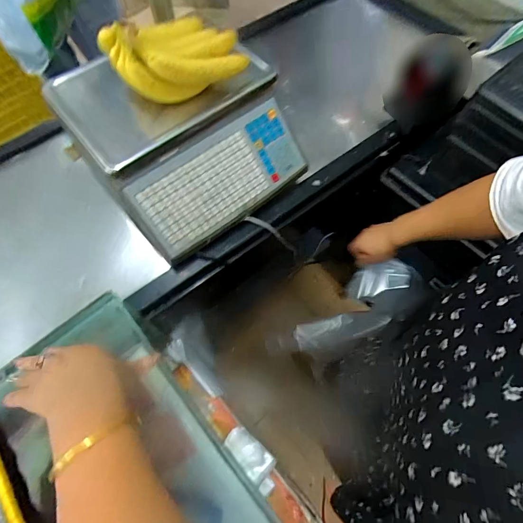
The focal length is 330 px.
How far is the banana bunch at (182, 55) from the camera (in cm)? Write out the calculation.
Edge pixels: (112, 66), (247, 56)
Actual span ≈ 20.8 cm
Apparent span = sqrt((247 - 112)^2 + (66 - 56)^2) = 135 px
Distance = focal length * actual span / apparent span = 330 * 20.8 / 135 = 50.8 cm
